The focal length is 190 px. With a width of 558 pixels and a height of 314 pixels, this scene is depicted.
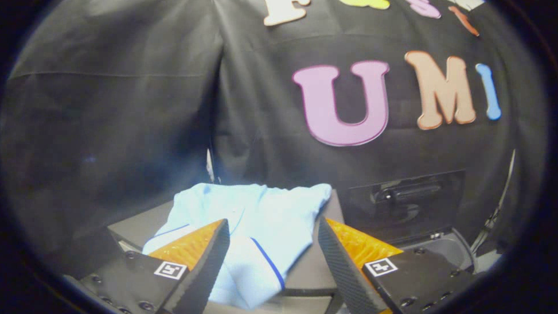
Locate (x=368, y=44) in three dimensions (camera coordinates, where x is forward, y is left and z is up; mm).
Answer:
(456, -298, 417)

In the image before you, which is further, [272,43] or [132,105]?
[272,43]

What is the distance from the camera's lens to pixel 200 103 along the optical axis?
0.52m

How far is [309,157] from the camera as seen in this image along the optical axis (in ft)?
1.93

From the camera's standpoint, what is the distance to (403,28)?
39.9cm

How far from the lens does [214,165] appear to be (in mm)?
620

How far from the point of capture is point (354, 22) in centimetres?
44.6

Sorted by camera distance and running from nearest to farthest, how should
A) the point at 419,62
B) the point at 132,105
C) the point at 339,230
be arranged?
the point at 339,230
the point at 132,105
the point at 419,62

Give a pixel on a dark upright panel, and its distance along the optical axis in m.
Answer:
(404, 200), 0.354 m

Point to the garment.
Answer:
[249, 232]

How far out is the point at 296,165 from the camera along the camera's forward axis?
604 millimetres

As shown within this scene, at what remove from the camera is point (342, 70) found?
1.654 ft

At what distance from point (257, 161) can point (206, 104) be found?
0.27 metres

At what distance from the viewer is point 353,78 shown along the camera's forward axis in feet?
1.65

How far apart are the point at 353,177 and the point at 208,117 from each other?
1.692ft

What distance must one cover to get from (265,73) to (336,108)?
0.27 metres

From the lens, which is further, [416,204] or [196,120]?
[196,120]

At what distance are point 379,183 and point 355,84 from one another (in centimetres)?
35.3

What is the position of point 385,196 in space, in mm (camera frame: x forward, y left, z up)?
(368, -241, -106)
